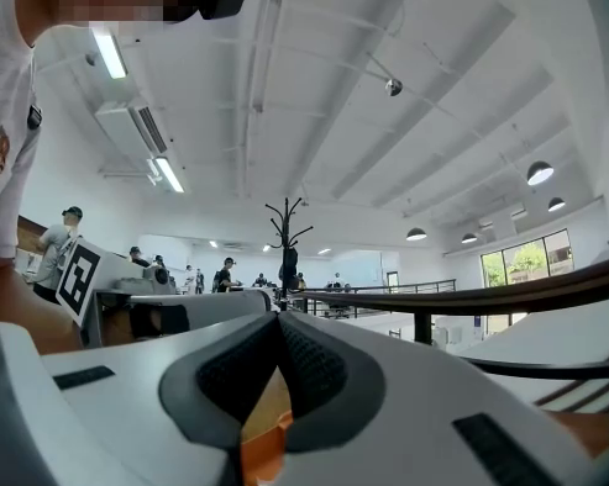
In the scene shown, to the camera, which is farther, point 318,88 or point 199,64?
point 318,88

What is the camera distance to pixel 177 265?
4.919 m

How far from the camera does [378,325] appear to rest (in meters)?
6.095

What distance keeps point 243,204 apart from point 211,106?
320.6 cm

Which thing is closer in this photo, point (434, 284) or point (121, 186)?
point (121, 186)

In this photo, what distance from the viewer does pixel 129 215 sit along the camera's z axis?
12.211 ft

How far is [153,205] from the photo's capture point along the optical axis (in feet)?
14.724

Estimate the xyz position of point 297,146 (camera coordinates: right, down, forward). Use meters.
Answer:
(-0.124, -2.160, 3.833)

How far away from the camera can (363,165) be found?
461.3 cm

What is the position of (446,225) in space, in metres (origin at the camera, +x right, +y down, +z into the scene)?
(6.537, -0.633, 7.712)

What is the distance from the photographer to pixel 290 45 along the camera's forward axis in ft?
5.690

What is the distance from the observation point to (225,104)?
7.823 ft

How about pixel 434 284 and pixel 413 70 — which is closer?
pixel 413 70

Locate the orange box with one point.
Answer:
(264,449)

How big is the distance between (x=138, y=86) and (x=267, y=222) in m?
4.573

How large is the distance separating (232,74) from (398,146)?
3809 mm

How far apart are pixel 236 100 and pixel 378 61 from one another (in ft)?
7.601

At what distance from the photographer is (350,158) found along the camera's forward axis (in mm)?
4443
